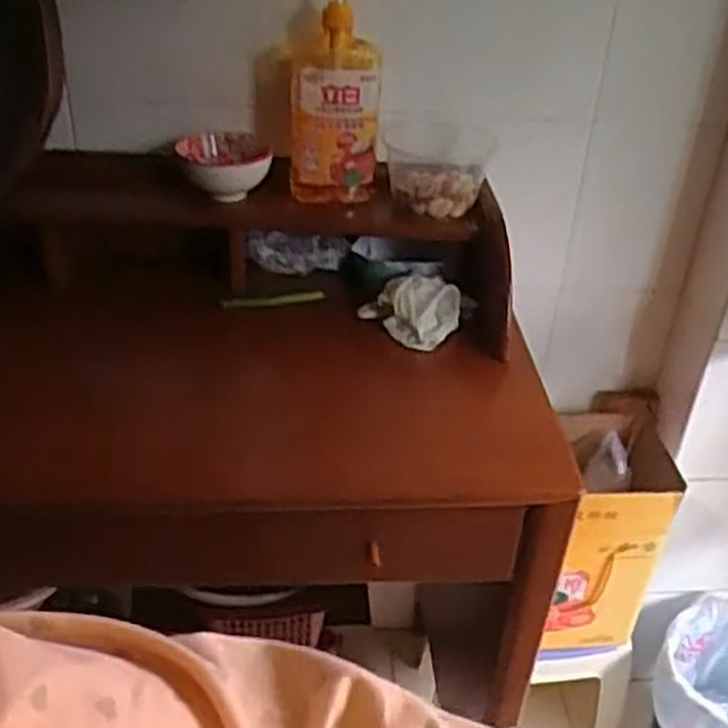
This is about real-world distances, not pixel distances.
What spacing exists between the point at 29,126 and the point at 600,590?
3.231 ft

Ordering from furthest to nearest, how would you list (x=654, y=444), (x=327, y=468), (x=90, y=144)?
(x=654, y=444)
(x=90, y=144)
(x=327, y=468)

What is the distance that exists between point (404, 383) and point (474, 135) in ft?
1.038

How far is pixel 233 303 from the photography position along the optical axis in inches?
43.02

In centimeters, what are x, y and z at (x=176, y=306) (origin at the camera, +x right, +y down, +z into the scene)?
(-22.9, -7.0, 108.6)

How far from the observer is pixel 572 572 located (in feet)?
4.102

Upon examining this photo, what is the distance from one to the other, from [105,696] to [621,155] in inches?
45.21

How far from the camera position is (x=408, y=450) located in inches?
39.20

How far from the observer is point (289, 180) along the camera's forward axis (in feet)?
3.577

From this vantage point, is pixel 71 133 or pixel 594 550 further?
pixel 594 550

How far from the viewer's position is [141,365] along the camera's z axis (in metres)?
1.060

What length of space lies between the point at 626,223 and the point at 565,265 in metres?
0.108

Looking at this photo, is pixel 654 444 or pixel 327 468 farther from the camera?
pixel 654 444

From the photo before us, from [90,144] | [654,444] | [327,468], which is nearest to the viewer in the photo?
[327,468]

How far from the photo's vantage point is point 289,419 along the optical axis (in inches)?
41.54

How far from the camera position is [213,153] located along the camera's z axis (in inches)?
43.51

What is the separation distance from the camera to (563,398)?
4.670 ft

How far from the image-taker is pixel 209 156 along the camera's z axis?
107.7cm

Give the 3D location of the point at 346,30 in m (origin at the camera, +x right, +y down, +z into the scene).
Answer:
(-0.019, -0.369, 0.986)

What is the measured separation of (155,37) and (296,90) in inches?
6.78

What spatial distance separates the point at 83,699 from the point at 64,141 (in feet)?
3.286

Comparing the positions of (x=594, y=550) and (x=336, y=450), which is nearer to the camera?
(x=336, y=450)

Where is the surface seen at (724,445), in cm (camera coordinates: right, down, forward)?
(60.4, 13.7, 145.1)
